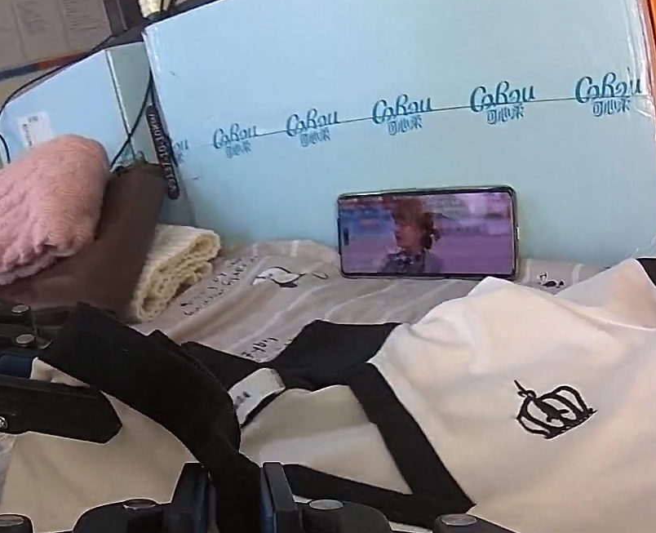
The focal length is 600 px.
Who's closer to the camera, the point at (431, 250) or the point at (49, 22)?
the point at (431, 250)
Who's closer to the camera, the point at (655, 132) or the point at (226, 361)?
the point at (226, 361)
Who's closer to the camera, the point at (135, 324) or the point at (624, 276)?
the point at (624, 276)
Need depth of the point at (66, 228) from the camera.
approx. 53.3 centimeters
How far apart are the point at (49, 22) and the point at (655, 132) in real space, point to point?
approx. 266.2 centimeters
